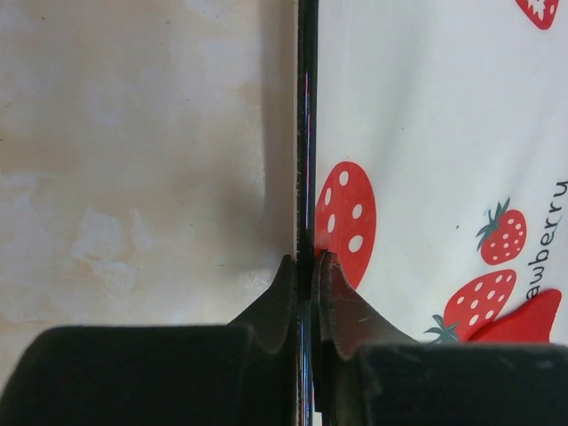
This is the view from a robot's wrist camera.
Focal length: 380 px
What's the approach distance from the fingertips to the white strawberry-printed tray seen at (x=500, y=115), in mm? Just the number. 62
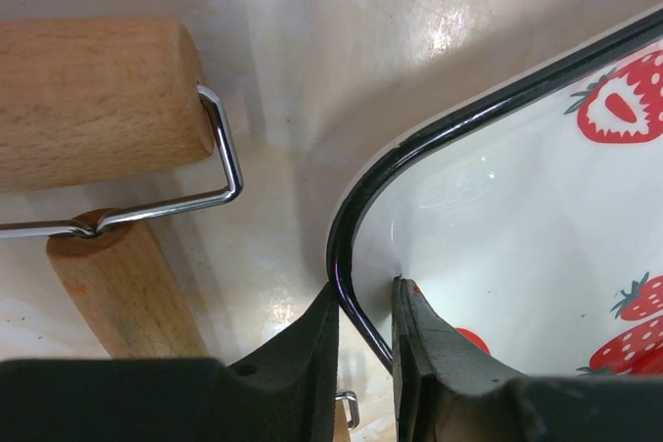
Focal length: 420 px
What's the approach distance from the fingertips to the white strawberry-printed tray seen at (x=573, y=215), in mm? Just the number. 23
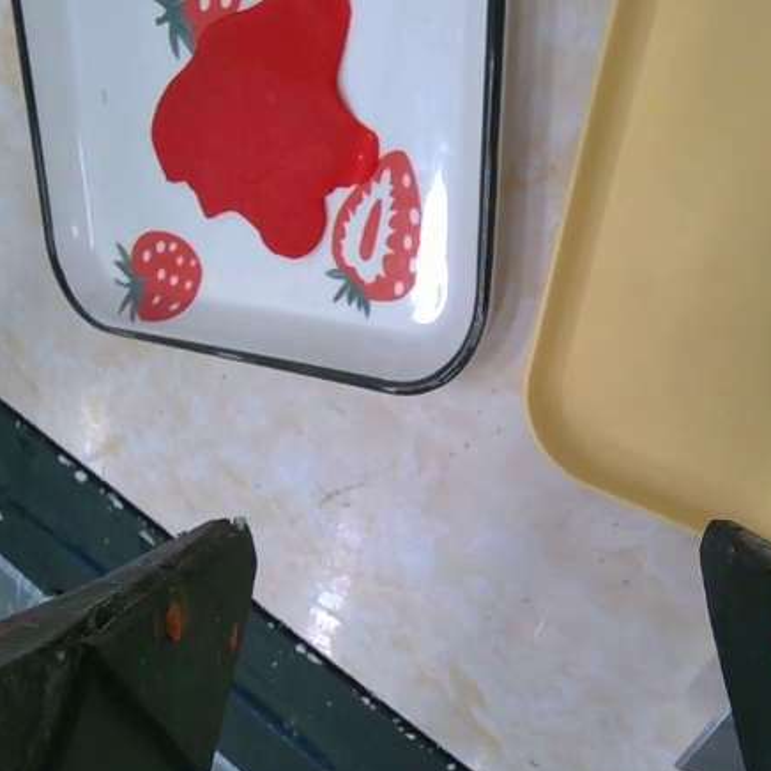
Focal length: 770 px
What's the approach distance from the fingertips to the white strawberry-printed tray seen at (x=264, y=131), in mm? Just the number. 228
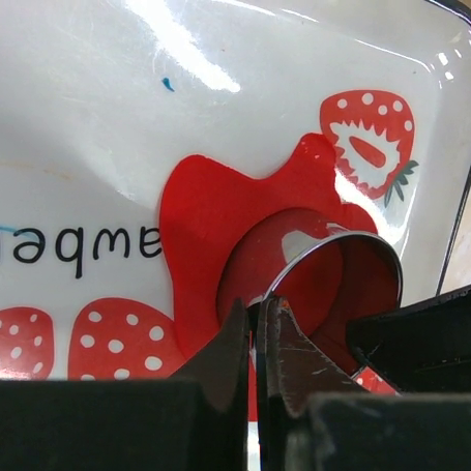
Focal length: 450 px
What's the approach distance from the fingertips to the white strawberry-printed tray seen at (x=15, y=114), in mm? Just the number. 23
